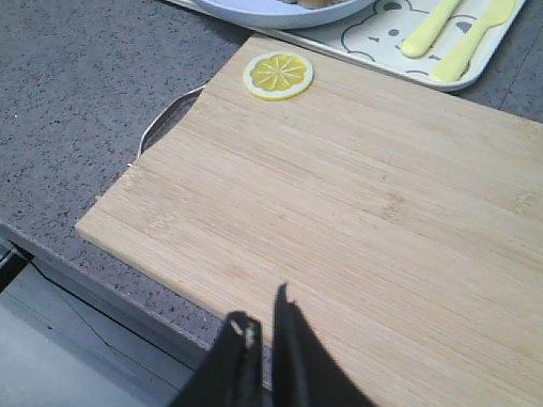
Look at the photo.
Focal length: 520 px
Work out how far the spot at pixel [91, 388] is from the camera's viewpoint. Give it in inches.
45.0 in
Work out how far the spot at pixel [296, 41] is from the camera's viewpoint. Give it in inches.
18.5 in
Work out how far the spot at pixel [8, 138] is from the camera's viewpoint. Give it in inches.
17.3 in
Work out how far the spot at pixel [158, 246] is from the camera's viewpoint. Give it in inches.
13.8 in
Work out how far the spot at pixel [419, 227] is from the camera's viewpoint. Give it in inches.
13.7 in
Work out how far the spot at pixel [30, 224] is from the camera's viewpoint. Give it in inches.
15.2 in
